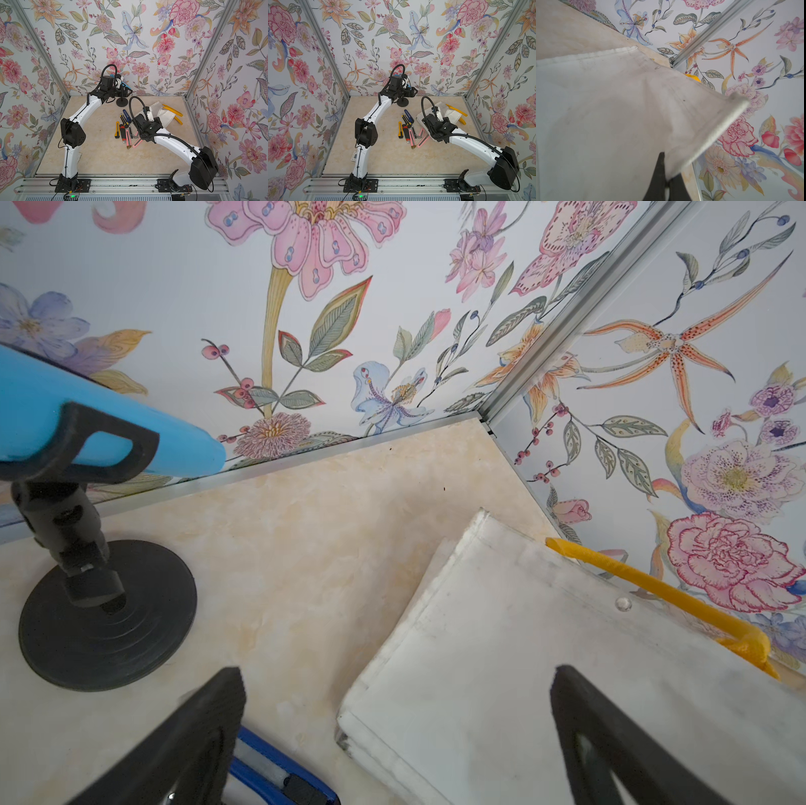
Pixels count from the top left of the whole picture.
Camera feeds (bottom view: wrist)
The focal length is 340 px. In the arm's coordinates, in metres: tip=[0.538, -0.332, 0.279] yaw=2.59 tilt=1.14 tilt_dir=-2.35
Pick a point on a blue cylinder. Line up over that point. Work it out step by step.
Blue cylinder: pixel (24, 410)
Spot straight below the gripper: (264, 734)
Offset right in the image ~ -0.119 m
Offset up in the image ~ 0.066 m
Image right, in the arm's axes = (cos(yaw), sin(yaw)) = (cos(2.59), sin(2.59)) = (-0.852, 0.524)
Image up, in the arm's axes = (-sin(yaw), cos(yaw)) = (-0.524, -0.852)
Move = offset right * image right + offset up * image up = -0.119 * (-0.852, 0.524) + 0.066 * (-0.524, -0.852) = (0.067, -0.119) m
Target = tip + move = (0.538, -0.332) + (0.067, -0.119) = (0.605, -0.451) m
Length of the move = sqrt(0.067**2 + (-0.119)**2) = 0.137 m
Lined up to begin with (within 0.02 m)? 0.137 >= 0.02, so no
